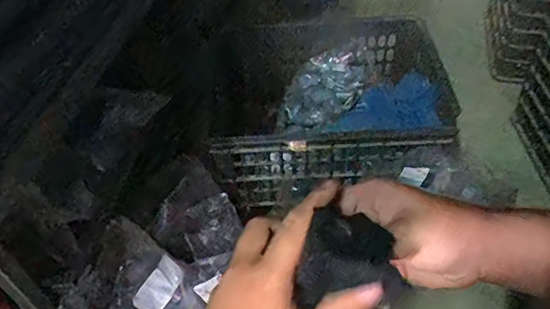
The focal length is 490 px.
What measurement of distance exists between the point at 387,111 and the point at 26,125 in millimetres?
699

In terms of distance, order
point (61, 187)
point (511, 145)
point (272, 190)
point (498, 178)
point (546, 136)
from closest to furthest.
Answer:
point (61, 187) → point (498, 178) → point (272, 190) → point (546, 136) → point (511, 145)

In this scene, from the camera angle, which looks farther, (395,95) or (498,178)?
(395,95)

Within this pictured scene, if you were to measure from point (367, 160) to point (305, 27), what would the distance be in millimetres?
371

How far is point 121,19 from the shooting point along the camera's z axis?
0.841 meters

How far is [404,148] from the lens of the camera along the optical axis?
85.3 cm

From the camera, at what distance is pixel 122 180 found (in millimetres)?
773

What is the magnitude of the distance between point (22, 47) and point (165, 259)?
364 millimetres

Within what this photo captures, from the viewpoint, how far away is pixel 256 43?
42.80 inches

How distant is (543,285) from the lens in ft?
1.132

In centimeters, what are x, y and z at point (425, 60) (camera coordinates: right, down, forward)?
(35.7, -22.4, 114.4)

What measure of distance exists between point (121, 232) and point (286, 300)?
20.24 inches

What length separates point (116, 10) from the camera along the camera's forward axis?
0.820 m

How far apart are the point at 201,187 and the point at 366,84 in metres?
0.502

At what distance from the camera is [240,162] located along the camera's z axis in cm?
87.9

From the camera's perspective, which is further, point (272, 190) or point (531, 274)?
point (272, 190)

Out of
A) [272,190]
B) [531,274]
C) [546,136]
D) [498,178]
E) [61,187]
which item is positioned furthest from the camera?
[546,136]

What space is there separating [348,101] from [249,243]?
72.9 cm

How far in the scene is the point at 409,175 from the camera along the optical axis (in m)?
0.904

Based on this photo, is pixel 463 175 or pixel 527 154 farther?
pixel 527 154

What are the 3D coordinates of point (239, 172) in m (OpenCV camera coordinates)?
(-0.065, 0.033, 0.896)

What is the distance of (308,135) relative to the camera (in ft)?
3.627

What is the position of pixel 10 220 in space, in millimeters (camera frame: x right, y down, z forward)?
(-353, 88, 664)
